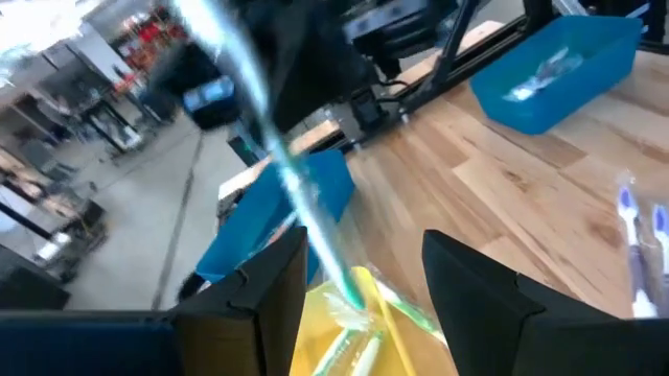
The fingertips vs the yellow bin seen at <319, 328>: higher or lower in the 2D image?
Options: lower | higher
higher
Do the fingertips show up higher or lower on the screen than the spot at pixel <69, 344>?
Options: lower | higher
higher
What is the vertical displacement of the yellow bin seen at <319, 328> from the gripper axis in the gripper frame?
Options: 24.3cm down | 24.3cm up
24.3cm down
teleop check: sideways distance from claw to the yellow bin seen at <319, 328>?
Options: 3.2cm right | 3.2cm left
3.2cm left
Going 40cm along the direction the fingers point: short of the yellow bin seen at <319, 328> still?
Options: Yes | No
No
